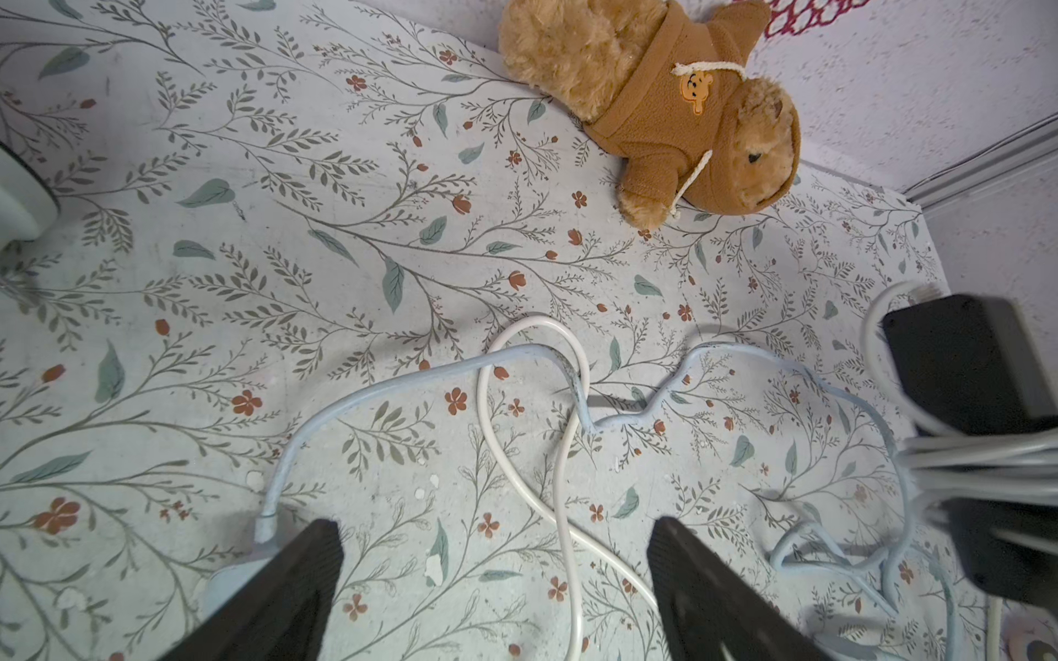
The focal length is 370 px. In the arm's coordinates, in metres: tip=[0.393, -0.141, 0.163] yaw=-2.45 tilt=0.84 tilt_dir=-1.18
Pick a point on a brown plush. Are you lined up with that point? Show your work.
Brown plush: at (600, 51)
Spot straight below the gripper: (426, 491)
Error right in the picture ≈ 0.102 m
Error up in the picture ≈ 0.295 m
Picture right, in the arm's axes = (cos(yaw), sin(yaw)) = (cos(-2.45), sin(-2.45)) = (-0.770, -0.638)
Picture up, in the arm's axes = (-sin(yaw), cos(yaw)) = (0.638, -0.770)
Move = error right · picture right + error up · picture up = 0.102 · (-0.770, -0.638) + 0.295 · (0.638, -0.770) = (0.110, -0.292) m
New position = tip + move = (0.393, -0.141) + (0.110, -0.292) = (0.503, -0.433) m
Distance to move = √(0.110² + (-0.292)²) = 0.312 m
Lined up (within 0.02 m)? 0.312 ≥ 0.02, so no
